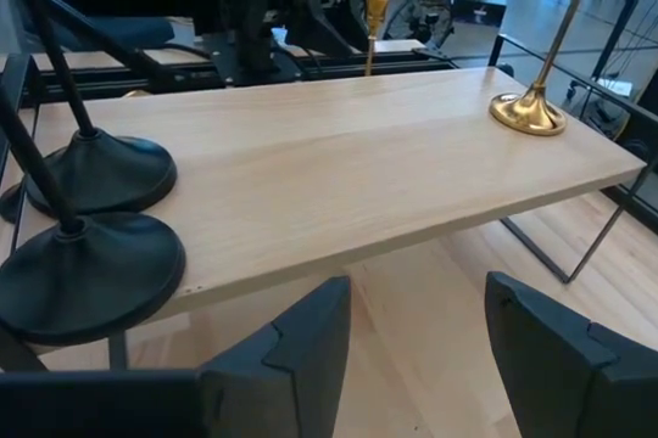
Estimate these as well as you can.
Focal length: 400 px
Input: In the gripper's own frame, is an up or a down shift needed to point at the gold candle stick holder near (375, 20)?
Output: up
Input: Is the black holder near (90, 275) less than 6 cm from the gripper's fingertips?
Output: no
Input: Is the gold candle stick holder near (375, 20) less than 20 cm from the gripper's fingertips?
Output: no
